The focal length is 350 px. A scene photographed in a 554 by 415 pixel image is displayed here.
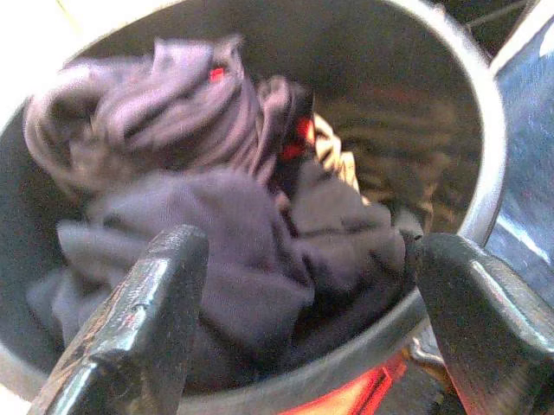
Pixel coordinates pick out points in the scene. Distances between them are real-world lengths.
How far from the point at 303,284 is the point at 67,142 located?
0.620 ft

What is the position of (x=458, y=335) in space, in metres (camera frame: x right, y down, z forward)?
(0.041, 0.028, 0.079)

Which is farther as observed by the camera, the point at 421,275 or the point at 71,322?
the point at 71,322

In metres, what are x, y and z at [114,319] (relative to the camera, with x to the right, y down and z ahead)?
(-0.029, 0.019, 0.061)

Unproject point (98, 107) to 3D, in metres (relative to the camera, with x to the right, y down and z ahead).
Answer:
(-0.122, -0.069, 0.236)

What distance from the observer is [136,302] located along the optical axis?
64mm

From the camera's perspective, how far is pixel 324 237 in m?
0.213

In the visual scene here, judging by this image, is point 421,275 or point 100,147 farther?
point 100,147

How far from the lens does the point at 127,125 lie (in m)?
0.219

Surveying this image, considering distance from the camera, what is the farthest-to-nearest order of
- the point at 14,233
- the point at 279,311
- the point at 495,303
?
the point at 14,233
the point at 279,311
the point at 495,303

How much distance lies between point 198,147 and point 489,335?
21.0 cm

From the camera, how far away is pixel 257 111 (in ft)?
0.895

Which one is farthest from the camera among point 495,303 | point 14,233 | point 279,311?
point 14,233

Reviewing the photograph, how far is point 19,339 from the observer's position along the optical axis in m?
0.170

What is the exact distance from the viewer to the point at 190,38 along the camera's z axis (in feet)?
1.080

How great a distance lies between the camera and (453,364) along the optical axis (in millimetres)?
82

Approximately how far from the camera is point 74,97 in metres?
0.238

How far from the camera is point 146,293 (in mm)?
66

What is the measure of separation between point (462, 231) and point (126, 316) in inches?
4.89

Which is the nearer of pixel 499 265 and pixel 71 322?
pixel 499 265

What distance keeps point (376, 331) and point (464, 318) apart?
0.051 m

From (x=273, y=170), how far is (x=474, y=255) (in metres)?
0.196
